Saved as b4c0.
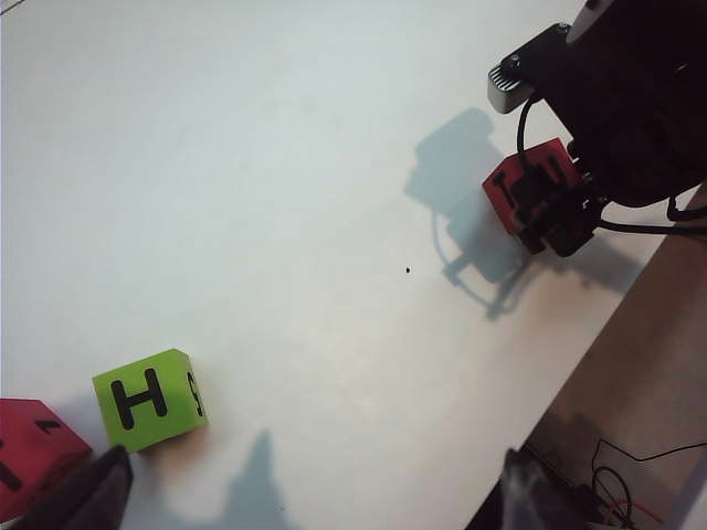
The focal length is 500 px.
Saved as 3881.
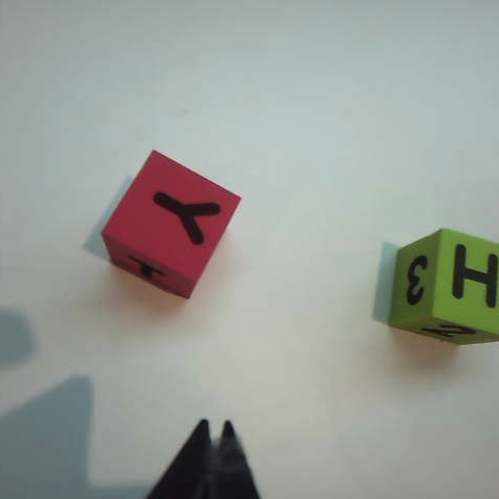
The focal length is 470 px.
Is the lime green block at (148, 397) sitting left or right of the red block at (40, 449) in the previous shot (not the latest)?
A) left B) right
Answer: B)
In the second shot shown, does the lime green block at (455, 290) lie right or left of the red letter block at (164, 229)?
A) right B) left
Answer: A)
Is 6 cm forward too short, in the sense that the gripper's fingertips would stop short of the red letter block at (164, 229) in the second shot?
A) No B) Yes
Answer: B)
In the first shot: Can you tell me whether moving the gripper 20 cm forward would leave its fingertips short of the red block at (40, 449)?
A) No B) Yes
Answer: A)
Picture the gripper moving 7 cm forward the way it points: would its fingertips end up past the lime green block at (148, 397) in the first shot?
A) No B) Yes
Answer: A)
